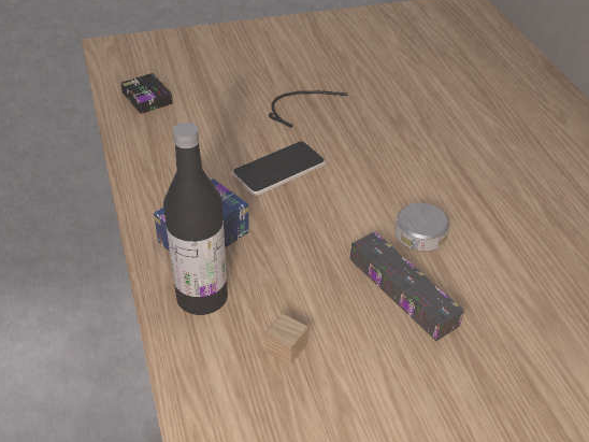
> farther from camera: the cube at (286, 339) or the phone at (278, 168)? Use a full sentence.
In this photo, of the cube at (286, 339) and the phone at (278, 168), the more distant one is the phone.
> Which sits closer to the camera, the can at (421, 227) or the point at (515, 385), in this frame? Use a full sentence.
Of the can at (421, 227) and the point at (515, 385), nearest the camera position is the point at (515, 385).
> Which one is less deep in the scene, the point at (201, 287) or the point at (124, 283)? Use a full sentence.
Of the point at (201, 287) and the point at (124, 283), the camera is closer to the point at (201, 287).
> From the camera, how far is the point at (558, 84), in centimetres? Use a full sentence.
The camera depth at the point at (558, 84) is 154 cm.
> Say which is more distant from the camera: the point at (225, 299) or the point at (244, 167). Use a full sentence.
Out of the point at (225, 299) and the point at (244, 167), the one further from the camera is the point at (244, 167).
> Not the pixel distance, the real one: how far is the cube at (286, 339) from the can at (421, 227), in centimetres? Use a full sentence.
The Euclidean distance from the cube at (286, 339) to the can at (421, 227) measures 31 cm.
